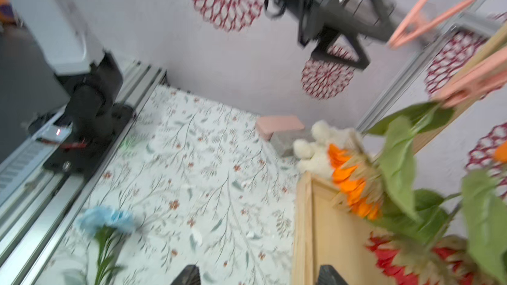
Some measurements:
Suppose a hand presses on the camera-view right side of the pink clothespin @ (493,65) and shoves it sideways; will the pink clothespin go away from the gripper or toward the gripper? -> Toward the gripper
If this photo were flipped left to right, would the orange flower @ (357,178) appear to the right or left of the pink clothespin? -> Right
If the image is revealed gradually from the bottom up, which of the pink clothespin or the orange flower @ (357,178) appears last? -> The pink clothespin
